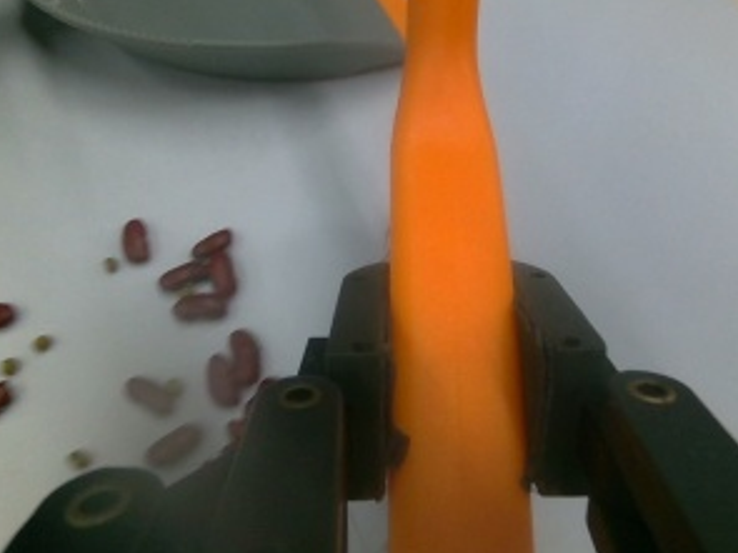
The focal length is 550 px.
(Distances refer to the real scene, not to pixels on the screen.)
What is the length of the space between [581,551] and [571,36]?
0.678ft

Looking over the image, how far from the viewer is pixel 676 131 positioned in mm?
212

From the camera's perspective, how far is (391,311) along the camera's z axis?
8.9 centimetres

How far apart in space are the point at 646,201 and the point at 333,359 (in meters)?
0.166

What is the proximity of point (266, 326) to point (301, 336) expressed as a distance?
0.038 feet

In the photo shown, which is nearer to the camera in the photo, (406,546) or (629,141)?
(406,546)

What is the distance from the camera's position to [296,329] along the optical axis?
17.3 cm

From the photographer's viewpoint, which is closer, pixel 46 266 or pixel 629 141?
pixel 46 266

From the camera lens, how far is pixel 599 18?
0.796ft

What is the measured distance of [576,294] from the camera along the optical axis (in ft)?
0.587

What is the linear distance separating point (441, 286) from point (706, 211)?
6.35 inches

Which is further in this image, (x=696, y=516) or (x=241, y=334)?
(x=241, y=334)

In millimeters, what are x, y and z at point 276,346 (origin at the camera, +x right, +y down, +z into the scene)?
(-28, 22, 171)

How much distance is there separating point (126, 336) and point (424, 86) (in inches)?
5.04

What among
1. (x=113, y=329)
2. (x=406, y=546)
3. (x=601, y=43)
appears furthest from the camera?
(x=601, y=43)

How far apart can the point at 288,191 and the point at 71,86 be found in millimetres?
102

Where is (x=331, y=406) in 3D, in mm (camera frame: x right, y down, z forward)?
(-5, 16, 68)

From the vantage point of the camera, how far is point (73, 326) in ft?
0.570

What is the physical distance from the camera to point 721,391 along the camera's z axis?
0.164 metres

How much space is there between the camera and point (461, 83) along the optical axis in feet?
0.293

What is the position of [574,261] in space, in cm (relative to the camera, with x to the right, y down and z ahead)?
(7.1, -0.5, 18.4)

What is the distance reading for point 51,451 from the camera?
6.16 inches

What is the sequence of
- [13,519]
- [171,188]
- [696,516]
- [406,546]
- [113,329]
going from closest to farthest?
[696,516]
[406,546]
[13,519]
[113,329]
[171,188]
